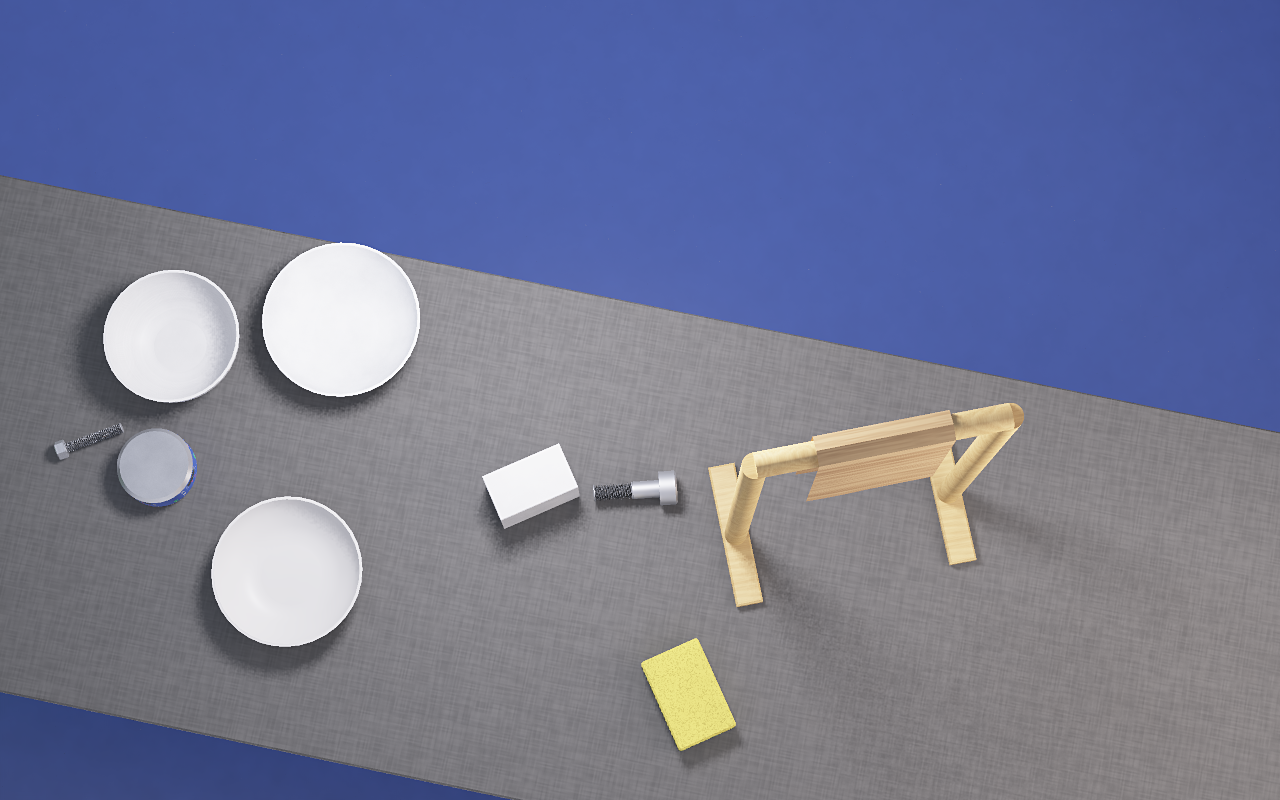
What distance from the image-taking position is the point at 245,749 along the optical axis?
329.7 centimetres

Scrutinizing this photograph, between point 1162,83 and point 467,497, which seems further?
point 1162,83

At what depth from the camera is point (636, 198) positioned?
11.326 feet

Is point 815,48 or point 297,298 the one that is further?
point 815,48

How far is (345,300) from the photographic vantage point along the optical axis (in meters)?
2.70

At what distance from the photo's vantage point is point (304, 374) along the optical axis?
266.4 centimetres

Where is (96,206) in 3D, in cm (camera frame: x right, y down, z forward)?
(-63.0, -22.4, 273.0)

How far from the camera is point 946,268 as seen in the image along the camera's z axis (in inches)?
135.09

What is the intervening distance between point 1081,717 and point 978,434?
556 millimetres

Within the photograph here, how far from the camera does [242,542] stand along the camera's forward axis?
8.652 ft

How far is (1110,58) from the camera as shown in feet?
11.46

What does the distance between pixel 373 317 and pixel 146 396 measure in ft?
0.89

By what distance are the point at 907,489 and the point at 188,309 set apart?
84.5cm

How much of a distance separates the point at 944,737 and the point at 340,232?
129.4 cm

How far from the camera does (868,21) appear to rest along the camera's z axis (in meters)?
3.50

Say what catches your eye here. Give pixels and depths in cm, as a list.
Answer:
- bowl (171, 336): 269.6 cm
- bolt (85, 440): 266.2 cm

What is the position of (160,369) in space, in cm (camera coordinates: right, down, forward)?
(-54.7, -3.5, 268.7)
